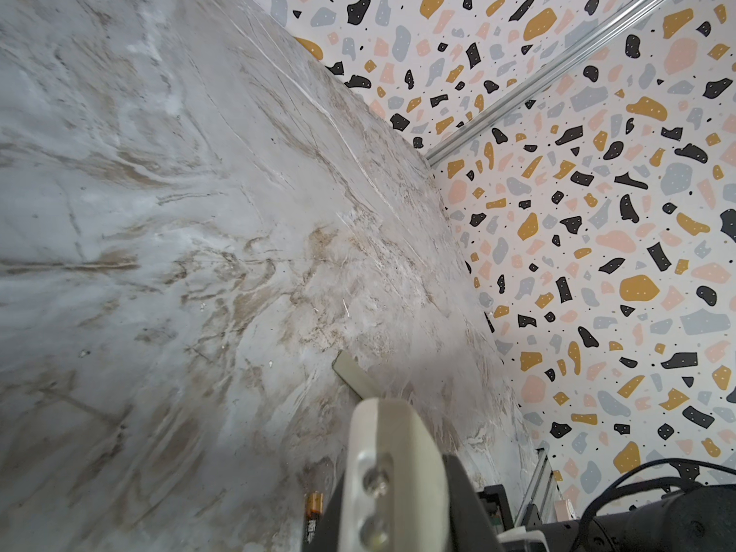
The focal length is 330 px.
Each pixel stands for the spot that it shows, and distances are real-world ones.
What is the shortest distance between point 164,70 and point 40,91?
9.7 cm

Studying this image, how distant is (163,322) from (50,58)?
0.16 metres

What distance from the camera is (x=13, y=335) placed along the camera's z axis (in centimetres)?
15.6

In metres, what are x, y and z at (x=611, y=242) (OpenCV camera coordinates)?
(0.526, -0.067, 0.661)

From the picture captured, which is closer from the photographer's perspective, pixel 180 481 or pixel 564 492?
pixel 180 481

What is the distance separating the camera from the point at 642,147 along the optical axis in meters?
0.64

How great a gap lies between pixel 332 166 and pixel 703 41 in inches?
30.42

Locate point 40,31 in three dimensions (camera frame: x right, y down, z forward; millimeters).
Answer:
(-193, -136, 223)

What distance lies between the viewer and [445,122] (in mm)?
806

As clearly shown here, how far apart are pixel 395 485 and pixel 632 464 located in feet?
2.69

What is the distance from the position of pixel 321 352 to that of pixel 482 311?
53.0cm

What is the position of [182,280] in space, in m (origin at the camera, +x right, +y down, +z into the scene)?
(-0.117, 0.004, 0.223)

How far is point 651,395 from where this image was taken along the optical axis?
1.952ft

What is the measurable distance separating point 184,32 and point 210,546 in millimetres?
377

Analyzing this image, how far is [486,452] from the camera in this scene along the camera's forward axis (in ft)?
1.51

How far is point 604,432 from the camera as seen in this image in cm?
62.9

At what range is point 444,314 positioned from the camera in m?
0.54

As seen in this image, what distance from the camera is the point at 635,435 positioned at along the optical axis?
0.60 meters

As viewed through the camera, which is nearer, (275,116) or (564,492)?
(275,116)

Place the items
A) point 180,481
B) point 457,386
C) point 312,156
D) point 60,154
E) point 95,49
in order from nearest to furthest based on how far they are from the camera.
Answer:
point 180,481, point 60,154, point 95,49, point 312,156, point 457,386

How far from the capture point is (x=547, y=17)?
2.055 ft

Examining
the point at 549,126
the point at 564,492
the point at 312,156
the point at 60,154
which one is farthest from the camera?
the point at 549,126

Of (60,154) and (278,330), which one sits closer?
(60,154)
